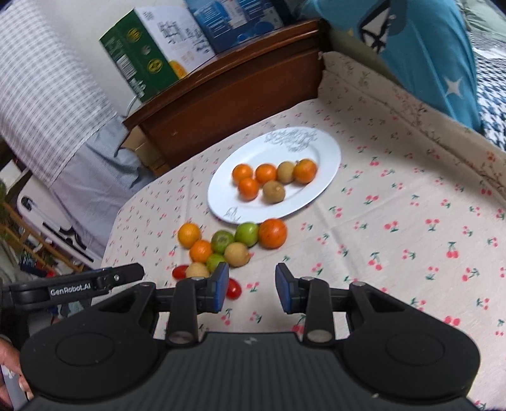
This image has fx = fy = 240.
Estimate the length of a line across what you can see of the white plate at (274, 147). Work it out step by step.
Actual size ≈ 20.2 cm
Edge pixels: (209, 207), (337, 143)
Size in the image = √((337 − 209)² + (207 − 143)²) = 143 px
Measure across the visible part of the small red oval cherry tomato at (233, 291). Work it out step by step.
Actual size ≈ 2.0 cm
Edge pixels: (232, 299), (236, 280)
Size in the image = √((236 − 232)² + (299 − 280)²) = 19 px
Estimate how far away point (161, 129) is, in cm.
49.3
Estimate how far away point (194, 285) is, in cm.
9.3
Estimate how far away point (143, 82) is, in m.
0.403
